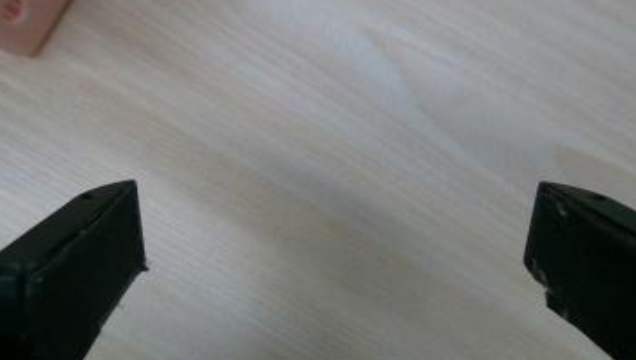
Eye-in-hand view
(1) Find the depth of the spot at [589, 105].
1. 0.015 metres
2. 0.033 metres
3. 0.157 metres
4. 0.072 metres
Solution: 3
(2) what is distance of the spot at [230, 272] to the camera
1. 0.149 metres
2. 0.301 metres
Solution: 1
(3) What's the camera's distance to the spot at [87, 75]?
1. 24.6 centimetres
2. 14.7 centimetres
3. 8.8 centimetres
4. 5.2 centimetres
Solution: 2
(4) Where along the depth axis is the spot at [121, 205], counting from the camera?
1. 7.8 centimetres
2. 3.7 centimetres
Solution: 1
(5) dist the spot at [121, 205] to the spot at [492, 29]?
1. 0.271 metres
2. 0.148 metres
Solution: 2
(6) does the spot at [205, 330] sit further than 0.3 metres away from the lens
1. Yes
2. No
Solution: 2
